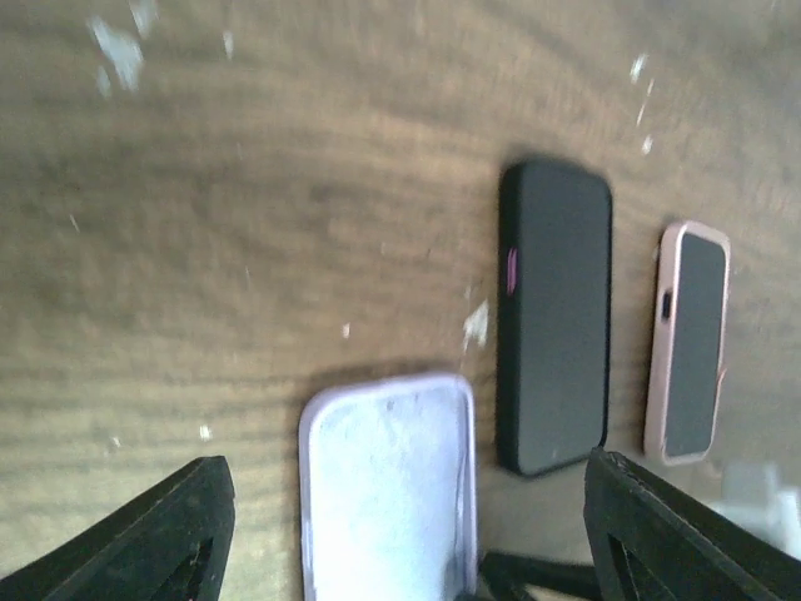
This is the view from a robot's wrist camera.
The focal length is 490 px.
Q1. Suppose a fan blew on the phone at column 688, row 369 from the side that faces the centre of the picture. Which way would it get pushed, right or left?
A1. right

Q2. If you cut the photo in half but wanted to keep the phone, which half would you throw away, left or right?
A2. left

